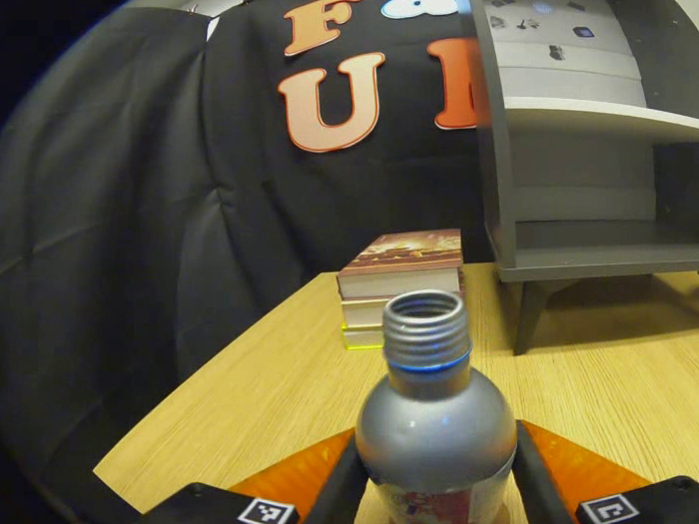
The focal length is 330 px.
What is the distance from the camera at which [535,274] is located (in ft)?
0.863

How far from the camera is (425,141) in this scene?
710 millimetres

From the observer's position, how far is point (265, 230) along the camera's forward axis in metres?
0.966

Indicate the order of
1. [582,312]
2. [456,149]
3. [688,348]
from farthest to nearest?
[456,149], [582,312], [688,348]

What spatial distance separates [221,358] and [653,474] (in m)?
0.617

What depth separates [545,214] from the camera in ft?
1.490

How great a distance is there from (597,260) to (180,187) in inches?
37.56

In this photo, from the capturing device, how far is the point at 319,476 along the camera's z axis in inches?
3.66

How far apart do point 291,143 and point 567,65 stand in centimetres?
72.7

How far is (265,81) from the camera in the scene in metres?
0.822

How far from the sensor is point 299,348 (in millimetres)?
513

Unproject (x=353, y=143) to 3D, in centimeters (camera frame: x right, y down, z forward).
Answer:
(-0.4, -35.2, 79.0)

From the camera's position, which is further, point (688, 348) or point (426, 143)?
point (426, 143)

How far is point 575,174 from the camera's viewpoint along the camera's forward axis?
41.3cm

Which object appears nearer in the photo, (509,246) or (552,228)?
(509,246)

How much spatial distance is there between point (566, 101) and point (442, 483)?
0.334 metres

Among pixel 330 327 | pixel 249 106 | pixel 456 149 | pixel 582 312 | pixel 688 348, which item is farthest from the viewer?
pixel 249 106

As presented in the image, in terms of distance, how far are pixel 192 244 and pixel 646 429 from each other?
1.016 m

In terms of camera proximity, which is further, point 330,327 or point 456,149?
point 456,149

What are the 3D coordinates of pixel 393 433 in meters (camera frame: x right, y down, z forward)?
(0.011, 0.064, 0.091)

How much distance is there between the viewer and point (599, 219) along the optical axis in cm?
41.4

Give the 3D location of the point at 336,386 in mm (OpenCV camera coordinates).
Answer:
(-25, 185, 395)

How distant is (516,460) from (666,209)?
56.2cm
